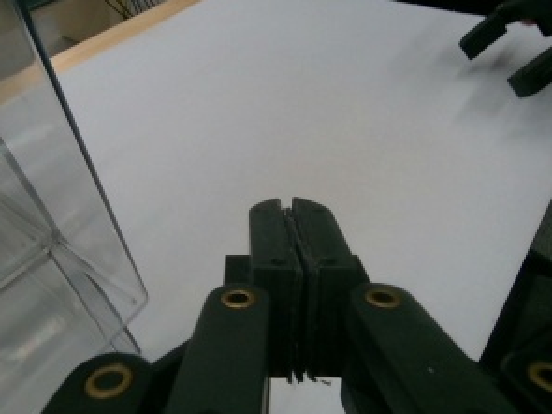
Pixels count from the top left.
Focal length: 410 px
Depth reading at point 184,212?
roughly 312 millimeters
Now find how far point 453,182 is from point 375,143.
roughly 73 millimeters
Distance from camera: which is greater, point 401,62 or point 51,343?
point 401,62
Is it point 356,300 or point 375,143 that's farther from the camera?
point 375,143
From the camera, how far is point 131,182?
roughly 338 millimeters
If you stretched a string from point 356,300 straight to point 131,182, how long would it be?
roughly 302 millimeters
